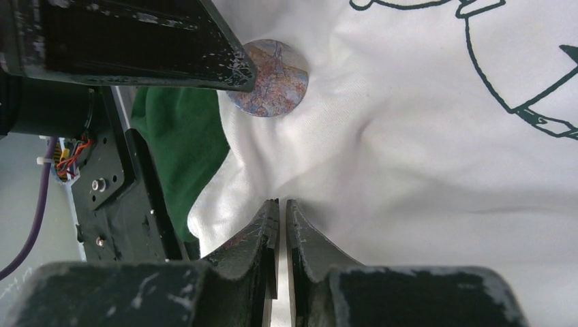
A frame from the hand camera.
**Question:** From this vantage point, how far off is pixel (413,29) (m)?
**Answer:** About 0.139 meters.

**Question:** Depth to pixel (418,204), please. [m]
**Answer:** About 0.133 meters.

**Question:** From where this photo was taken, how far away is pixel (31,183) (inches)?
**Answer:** About 14.8 inches.

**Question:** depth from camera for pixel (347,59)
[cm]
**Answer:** About 14.8 centimeters.

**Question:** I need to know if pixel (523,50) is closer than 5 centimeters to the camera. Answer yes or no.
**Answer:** No.

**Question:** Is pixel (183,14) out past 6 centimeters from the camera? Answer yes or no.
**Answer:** Yes.

